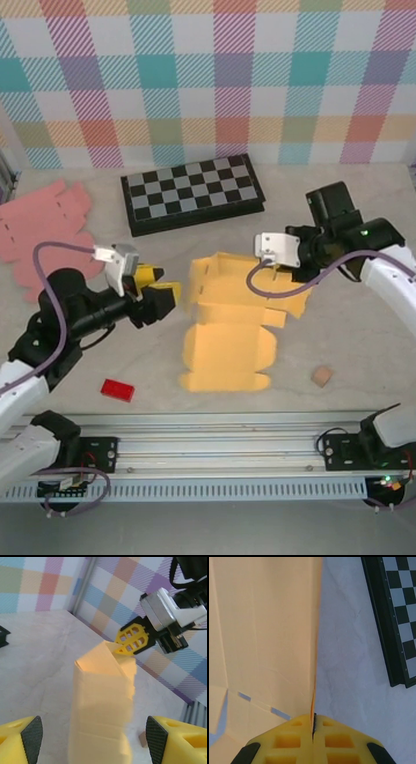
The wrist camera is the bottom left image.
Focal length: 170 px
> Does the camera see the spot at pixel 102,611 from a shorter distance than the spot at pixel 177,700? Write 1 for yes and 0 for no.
0
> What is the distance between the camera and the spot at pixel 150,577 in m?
0.710 m
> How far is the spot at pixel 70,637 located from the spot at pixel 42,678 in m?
0.276 m
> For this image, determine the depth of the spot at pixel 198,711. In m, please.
0.677 m
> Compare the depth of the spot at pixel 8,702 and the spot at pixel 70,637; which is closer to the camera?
the spot at pixel 8,702
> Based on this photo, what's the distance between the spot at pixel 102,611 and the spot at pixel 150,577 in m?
0.266 m
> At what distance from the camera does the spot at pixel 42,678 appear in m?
0.448 m
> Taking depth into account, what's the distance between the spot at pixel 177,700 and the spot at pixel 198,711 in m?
0.090 m
